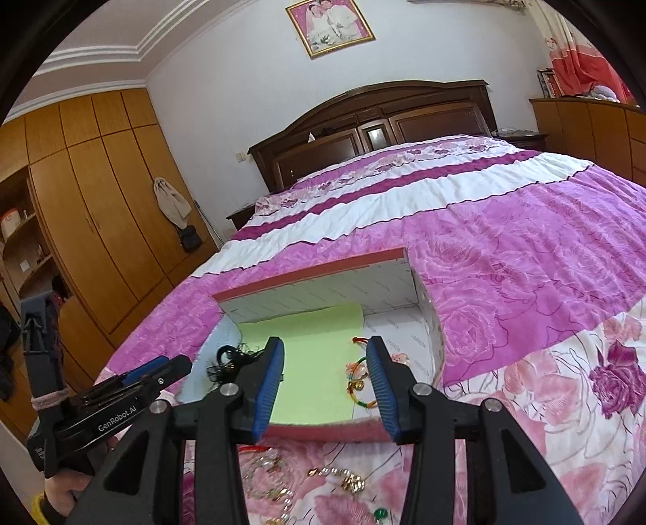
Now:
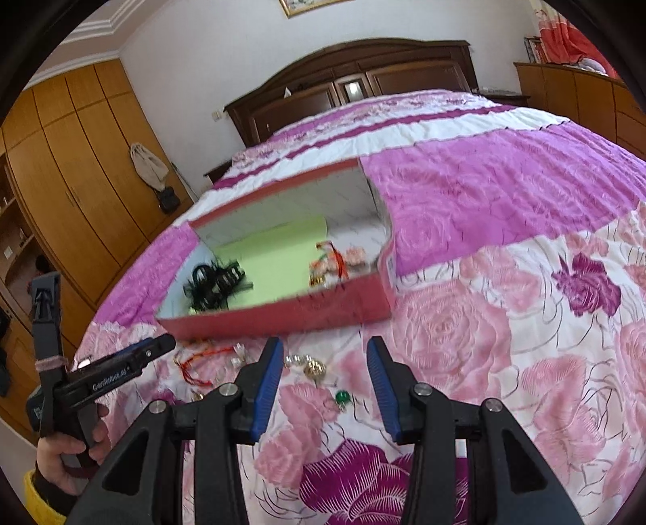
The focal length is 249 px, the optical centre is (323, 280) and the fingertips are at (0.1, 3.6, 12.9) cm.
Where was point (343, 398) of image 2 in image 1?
[381, 516]
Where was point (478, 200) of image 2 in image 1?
[522, 288]
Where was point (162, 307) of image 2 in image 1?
[183, 387]
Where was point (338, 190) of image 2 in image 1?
[378, 279]
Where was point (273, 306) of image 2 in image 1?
[313, 428]
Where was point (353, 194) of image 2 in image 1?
[394, 285]
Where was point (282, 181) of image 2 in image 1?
[318, 265]
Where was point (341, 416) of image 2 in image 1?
out of view
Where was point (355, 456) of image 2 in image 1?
out of view
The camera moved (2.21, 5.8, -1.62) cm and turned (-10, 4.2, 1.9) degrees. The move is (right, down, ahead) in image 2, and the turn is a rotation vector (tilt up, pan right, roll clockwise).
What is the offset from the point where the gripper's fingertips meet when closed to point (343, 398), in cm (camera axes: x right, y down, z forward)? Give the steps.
Match in image 1: (381, 516)
Lens distortion: too large to triangulate
Depth ≈ 15.2 cm
Right of the camera ≈ 1.3 cm
Down from the camera ≈ 7.9 cm
Offset = (right, down, depth) - fingertips = (1.3, 7.9, 15.2) - (0.1, 3.6, 12.9) = (1.2, 4.3, 2.3) cm
If I closed now, would that point be between the fingertips? no
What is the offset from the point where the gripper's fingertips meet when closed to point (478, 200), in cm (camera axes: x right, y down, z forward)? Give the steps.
Match in image 1: (522, 288)
Lens distortion: too large to triangulate
Depth ≈ 23.8 cm
Right of the camera ≈ 18.0 cm
Down from the camera ≈ -9.3 cm
Offset = (right, down, depth) - fingertips = (18.0, -9.3, 23.8) - (0.1, 3.6, 12.9) = (17.9, -12.9, 10.9) cm
If I closed now, would that point be between the fingertips? no
